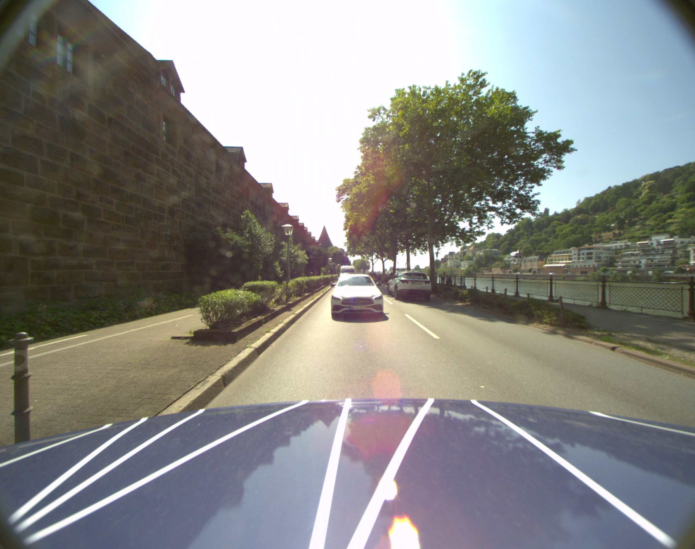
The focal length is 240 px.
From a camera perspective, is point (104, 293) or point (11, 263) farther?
point (104, 293)

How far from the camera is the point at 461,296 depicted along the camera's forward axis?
42.2ft

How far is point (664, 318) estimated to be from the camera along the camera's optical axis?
8.28 metres

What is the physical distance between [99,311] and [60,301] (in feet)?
3.11

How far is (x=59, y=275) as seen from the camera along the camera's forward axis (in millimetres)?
6517

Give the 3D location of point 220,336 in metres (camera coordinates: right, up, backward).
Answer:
(-2.68, -1.23, -5.11)

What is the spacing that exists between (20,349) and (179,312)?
4275 millimetres

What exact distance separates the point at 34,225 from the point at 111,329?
301 centimetres

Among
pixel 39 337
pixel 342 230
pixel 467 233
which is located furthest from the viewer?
pixel 342 230

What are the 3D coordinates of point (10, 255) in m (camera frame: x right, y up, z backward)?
(-7.69, 0.49, -5.54)

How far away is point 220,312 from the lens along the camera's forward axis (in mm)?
5081

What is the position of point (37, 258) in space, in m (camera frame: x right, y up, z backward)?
(-7.65, 0.45, -6.00)

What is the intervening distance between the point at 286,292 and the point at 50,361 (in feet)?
20.2

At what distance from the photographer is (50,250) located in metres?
6.28

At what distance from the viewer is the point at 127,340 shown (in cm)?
522

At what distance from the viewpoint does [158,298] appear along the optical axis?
387 inches

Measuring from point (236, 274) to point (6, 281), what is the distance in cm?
785

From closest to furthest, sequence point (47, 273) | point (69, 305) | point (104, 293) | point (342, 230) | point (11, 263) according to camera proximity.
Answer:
point (11, 263)
point (47, 273)
point (69, 305)
point (104, 293)
point (342, 230)

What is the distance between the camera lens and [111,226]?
793 centimetres

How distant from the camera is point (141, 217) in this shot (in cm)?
900

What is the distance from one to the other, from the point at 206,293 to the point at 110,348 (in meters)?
6.46

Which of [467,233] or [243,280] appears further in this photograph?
[467,233]

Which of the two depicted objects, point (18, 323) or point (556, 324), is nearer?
point (18, 323)
